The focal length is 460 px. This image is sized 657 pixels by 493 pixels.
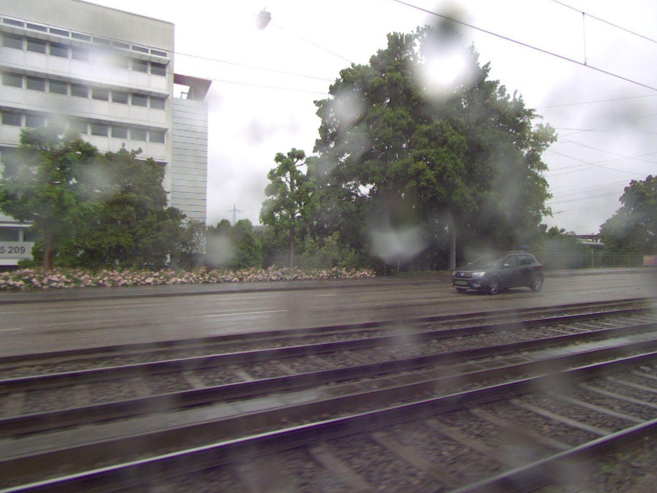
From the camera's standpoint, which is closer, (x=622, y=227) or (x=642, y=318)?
(x=642, y=318)

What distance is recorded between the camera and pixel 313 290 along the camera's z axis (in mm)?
16611

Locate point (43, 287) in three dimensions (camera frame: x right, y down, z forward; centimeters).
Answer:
(-1112, 153, 1792)

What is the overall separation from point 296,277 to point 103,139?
32513 mm

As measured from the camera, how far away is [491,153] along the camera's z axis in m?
28.8

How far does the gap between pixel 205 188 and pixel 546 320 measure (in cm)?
6201

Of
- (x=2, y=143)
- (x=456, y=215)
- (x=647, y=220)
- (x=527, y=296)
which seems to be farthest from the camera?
(x=647, y=220)

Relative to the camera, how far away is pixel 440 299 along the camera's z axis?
47.0 ft

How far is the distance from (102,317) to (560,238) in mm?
39169

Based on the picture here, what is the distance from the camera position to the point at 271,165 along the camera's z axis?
25.0 m

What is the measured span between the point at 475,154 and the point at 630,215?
138 ft

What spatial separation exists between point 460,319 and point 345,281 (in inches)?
418

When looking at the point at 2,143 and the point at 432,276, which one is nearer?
the point at 432,276

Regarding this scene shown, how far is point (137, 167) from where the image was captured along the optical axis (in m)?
33.7

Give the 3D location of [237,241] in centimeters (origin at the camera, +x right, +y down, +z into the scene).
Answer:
(-1457, -79, 7359)

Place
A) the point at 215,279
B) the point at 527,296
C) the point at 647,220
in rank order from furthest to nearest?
the point at 647,220
the point at 215,279
the point at 527,296

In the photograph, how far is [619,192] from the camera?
60957mm

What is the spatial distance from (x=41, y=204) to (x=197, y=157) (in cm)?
5067

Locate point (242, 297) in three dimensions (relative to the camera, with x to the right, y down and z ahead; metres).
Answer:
(-2.68, 1.52, 14.38)

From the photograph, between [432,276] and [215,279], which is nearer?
[215,279]

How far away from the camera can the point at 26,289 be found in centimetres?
1766

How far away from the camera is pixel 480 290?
16.7 m

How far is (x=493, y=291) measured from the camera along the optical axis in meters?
16.8
